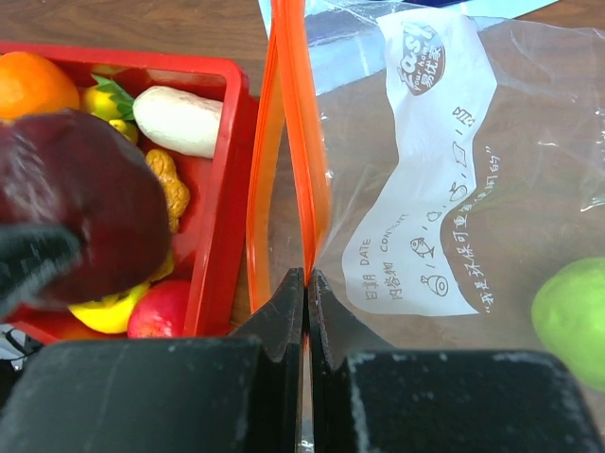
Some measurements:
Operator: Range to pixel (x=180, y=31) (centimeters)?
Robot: Depth: 39.1cm.
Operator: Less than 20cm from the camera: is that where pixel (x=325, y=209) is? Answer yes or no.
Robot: Yes
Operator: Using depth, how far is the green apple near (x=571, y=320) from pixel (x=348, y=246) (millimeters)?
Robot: My estimate is 154mm.
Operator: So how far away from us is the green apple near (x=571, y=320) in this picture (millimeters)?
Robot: I'd estimate 229mm.
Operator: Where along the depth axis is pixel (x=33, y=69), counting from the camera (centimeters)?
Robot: Maybe 33.5cm.
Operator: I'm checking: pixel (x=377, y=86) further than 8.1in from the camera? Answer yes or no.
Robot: Yes
